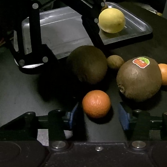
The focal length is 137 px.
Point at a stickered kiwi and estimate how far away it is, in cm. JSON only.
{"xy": [139, 79], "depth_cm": 15.1}
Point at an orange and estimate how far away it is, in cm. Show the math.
Position in the image: (96, 103)
Edges: (93, 90), (99, 118)
Span in the image = sqrt((99 - 93)^2 + (118 - 90)^2) = 29 px
True span ≈ 3.3 cm
Depth = focal length * true span / span in the image = 137 * 3.3 / 29 = 15.6 cm
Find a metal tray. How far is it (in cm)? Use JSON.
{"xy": [61, 32], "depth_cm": 28.9}
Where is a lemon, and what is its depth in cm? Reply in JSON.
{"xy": [111, 20], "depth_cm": 25.2}
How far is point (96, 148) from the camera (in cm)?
5.3
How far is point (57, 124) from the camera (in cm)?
8.0
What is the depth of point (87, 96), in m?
0.155
